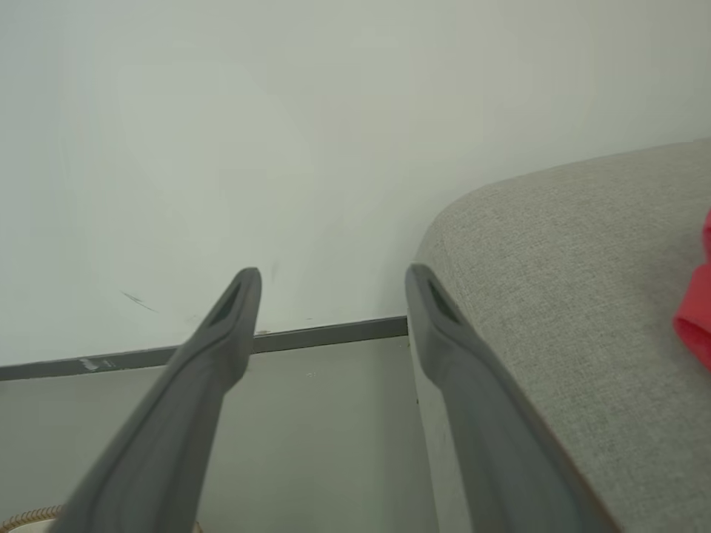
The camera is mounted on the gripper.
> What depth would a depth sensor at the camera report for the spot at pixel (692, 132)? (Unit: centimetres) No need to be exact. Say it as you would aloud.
forty-two centimetres
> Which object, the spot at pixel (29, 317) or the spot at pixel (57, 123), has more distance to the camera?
the spot at pixel (29, 317)
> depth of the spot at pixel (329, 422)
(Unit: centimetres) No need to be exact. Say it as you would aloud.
fifty-four centimetres
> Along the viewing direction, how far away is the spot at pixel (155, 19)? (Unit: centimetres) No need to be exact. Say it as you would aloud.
thirty-three centimetres
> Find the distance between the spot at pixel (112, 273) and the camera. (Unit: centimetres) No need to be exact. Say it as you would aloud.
fifty-four centimetres
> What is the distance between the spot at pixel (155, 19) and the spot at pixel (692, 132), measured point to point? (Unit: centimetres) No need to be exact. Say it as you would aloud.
fifty-seven centimetres
